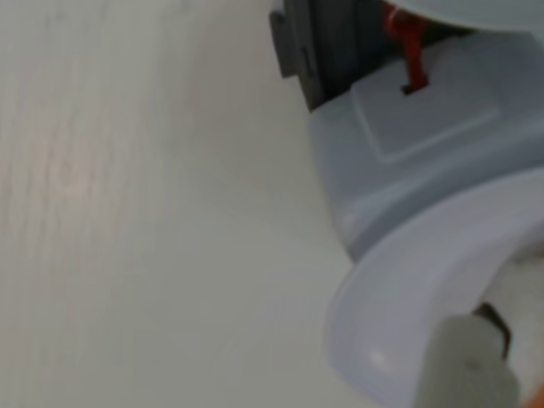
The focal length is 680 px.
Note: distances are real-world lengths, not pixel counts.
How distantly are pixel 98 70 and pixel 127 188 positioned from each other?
4.0cm

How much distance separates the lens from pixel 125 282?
0.738 feet

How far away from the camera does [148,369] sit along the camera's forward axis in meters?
0.258

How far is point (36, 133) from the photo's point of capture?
18.4cm

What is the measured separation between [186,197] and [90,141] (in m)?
0.033

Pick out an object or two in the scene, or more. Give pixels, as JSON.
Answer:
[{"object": "plate", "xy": [401, 311]}]

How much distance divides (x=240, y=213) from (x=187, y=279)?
0.034 metres

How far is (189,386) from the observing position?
10.57 inches

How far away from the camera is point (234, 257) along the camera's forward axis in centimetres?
22.3

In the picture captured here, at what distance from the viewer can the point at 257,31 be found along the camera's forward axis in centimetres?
17.0

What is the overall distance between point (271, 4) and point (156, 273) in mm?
100

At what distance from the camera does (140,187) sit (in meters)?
0.200

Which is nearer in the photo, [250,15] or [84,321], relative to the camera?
[250,15]

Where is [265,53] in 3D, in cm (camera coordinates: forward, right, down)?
(17.5, -0.2, -3.9)

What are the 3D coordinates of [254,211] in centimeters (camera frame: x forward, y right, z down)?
(21.1, -0.5, 0.2)

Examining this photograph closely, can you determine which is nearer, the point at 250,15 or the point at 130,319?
the point at 250,15

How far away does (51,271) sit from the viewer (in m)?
0.218
